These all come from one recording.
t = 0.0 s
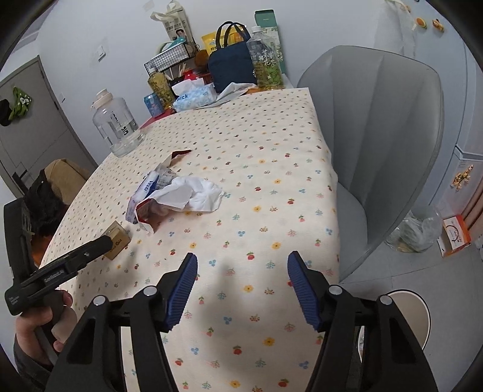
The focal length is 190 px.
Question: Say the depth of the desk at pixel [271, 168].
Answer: Roughly 9.5 in.

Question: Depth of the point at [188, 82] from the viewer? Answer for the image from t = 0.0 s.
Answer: Roughly 19.7 in.

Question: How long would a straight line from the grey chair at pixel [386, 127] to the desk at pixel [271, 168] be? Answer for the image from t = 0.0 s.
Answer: Roughly 13.8 in.

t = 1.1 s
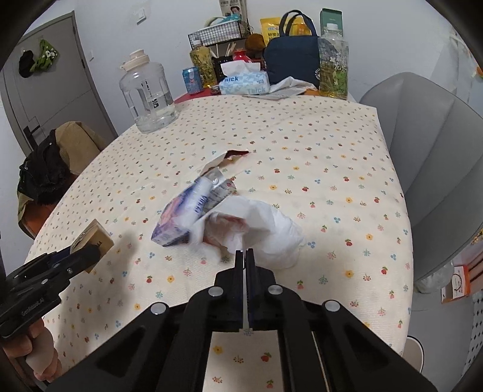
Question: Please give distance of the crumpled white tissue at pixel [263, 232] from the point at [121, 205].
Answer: Roughly 8.8 in.

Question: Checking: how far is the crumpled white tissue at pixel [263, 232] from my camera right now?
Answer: Roughly 5.6 in.

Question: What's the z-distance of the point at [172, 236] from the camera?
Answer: Roughly 6.1 in.

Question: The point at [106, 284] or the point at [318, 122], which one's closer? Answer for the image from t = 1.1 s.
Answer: The point at [106, 284].

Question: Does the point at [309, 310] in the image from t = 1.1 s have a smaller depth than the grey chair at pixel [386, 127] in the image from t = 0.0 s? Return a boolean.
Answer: True

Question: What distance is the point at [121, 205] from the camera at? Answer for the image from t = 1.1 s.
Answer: Roughly 9.4 in.

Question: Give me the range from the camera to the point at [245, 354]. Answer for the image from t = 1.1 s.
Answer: Roughly 4.2 in.

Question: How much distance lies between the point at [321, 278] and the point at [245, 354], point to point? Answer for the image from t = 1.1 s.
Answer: Roughly 3.4 in.

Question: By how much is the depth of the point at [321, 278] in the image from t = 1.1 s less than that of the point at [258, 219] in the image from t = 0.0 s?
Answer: 2.2 in.

